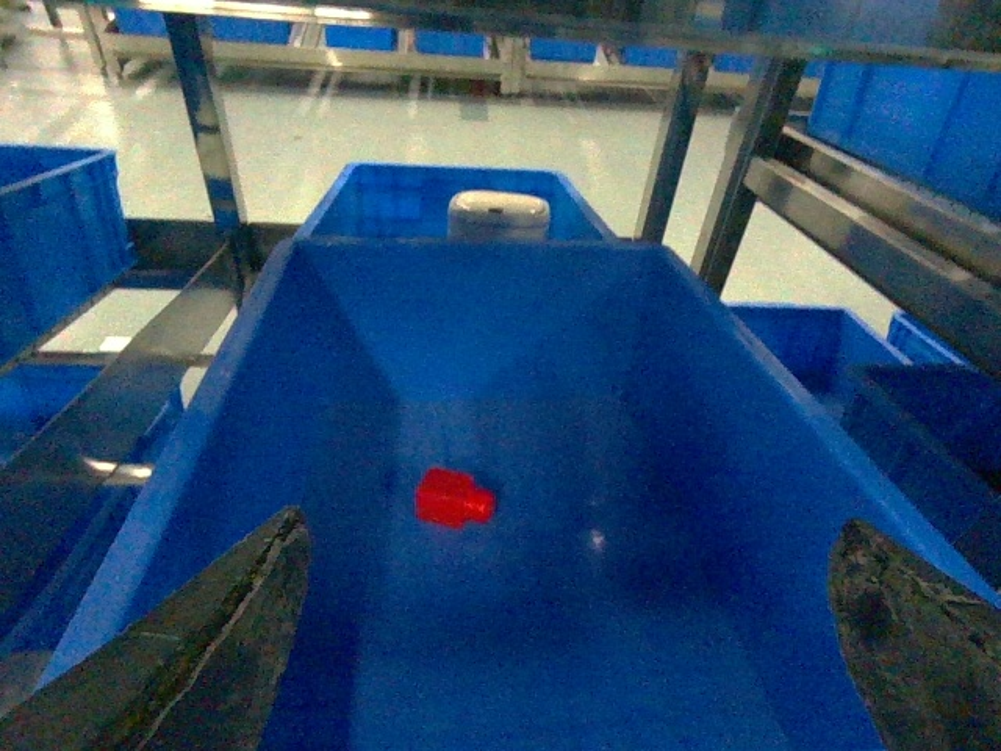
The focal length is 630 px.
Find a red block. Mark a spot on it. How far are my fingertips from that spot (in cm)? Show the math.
Where the fingertips would meet: at (567, 531), depth ≈ 10.1 cm
Red block: at (452, 496), depth ≈ 48.9 cm
Ahead = object depth − fingertip depth = 48.9 − 10.1 = 38.8 cm
Right of the fingertips ≈ -5.5 cm
Down from the fingertips ≈ 6.1 cm
Distance = √(ahead² + right² + down²) = √(38.8² + (-5.5)² + 6.1²) = 39.7 cm
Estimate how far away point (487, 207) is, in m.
0.806
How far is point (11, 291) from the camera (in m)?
0.684
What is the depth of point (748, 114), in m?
0.873
